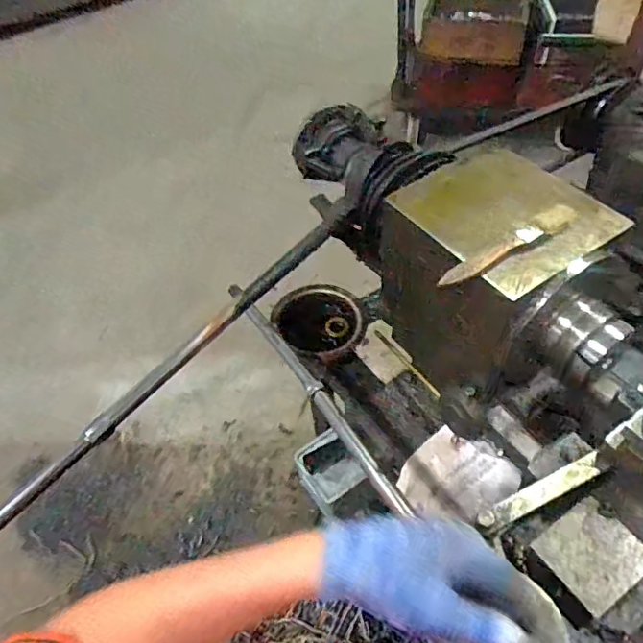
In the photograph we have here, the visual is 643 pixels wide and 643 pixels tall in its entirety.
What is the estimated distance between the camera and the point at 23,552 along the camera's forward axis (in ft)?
4.372

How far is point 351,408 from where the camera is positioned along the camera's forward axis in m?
0.732

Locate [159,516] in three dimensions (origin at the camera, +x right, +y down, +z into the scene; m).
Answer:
(-0.416, 0.502, 1.374)

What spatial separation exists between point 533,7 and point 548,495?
211.9 centimetres

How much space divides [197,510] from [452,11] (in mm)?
2050

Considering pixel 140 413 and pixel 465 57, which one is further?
pixel 465 57

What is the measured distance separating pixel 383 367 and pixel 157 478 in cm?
103.7

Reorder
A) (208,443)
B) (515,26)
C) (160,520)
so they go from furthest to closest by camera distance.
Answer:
(515,26)
(208,443)
(160,520)

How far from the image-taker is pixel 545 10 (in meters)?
1.928

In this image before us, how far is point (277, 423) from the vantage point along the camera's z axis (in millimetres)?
1530

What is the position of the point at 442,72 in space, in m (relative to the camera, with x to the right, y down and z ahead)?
(0.506, -1.039, 2.229)

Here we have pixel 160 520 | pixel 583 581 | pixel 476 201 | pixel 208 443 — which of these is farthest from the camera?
pixel 208 443

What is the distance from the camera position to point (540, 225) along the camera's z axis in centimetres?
48.2

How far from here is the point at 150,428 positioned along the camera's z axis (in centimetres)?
148.8

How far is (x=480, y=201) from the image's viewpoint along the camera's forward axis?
1.664 feet

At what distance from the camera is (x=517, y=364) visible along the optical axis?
56.5 centimetres

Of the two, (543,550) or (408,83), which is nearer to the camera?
(543,550)

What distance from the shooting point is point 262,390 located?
1569mm

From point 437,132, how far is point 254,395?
4.801 feet

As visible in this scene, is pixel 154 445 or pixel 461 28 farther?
pixel 461 28

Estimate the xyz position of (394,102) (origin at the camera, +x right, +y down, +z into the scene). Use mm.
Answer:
(316, -944, 2301)

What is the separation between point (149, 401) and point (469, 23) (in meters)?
1.871

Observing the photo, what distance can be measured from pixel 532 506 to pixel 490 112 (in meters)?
2.149
